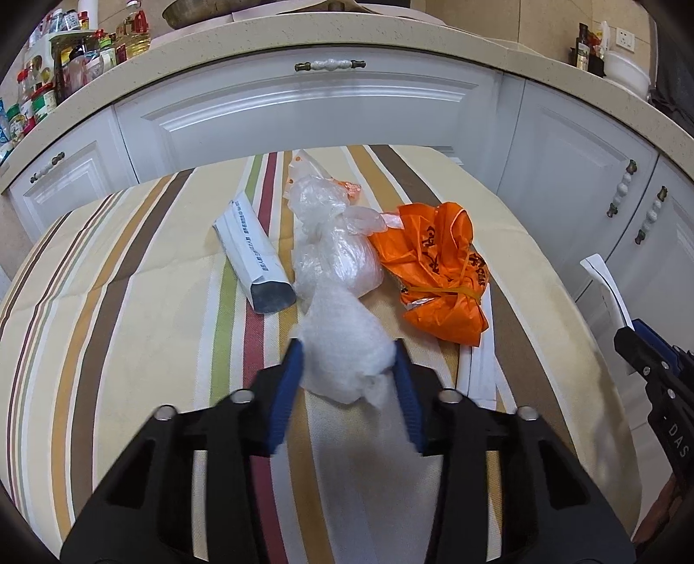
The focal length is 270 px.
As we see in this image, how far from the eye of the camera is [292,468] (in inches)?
3.84

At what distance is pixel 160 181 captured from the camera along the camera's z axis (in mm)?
305

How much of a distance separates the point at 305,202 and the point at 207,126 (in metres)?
0.37

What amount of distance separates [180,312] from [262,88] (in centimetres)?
39.1

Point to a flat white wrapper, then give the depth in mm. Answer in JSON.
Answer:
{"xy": [482, 373], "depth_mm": 120}

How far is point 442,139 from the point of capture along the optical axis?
518 millimetres

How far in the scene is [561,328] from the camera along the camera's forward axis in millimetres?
141

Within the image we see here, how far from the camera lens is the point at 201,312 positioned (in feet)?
0.51

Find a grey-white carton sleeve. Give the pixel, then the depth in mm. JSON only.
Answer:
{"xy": [256, 260], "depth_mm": 152}

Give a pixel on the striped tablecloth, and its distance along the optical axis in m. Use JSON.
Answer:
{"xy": [130, 269], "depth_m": 0.183}

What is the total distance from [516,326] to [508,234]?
0.10m

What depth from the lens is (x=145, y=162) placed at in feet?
1.16

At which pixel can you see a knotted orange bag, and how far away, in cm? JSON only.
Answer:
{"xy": [438, 278], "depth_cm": 13.2}

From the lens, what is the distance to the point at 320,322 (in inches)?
4.39

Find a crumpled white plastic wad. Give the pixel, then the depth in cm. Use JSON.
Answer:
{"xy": [343, 347], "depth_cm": 10.5}

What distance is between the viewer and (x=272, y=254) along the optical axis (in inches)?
6.59

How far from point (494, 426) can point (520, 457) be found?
0.61 inches

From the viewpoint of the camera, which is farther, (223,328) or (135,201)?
(135,201)

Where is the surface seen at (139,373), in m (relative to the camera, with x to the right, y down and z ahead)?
(-0.131, 0.058, 0.122)

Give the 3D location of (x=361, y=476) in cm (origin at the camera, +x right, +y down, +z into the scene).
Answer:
(0.6, 8.7, 9.5)

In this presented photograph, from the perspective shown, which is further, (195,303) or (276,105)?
(276,105)

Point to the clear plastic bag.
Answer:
(334,256)

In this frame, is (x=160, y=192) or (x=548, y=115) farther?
(x=548, y=115)
